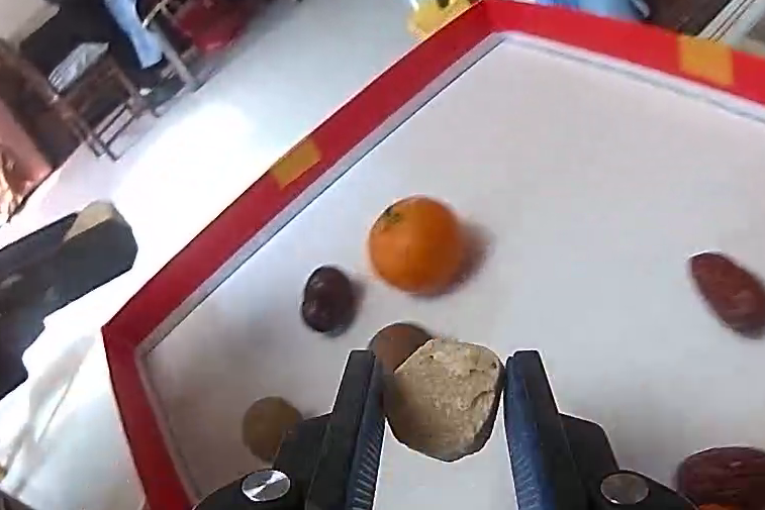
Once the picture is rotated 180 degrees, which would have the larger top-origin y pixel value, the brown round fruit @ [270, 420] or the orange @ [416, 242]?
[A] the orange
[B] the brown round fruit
[A] the orange
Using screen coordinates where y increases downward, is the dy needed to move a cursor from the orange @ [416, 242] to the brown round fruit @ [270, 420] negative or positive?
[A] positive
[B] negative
[A] positive
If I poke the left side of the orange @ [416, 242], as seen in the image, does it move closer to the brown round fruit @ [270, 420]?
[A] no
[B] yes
[A] no
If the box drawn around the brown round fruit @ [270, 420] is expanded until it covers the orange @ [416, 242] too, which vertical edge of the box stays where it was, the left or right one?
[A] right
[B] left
[B] left
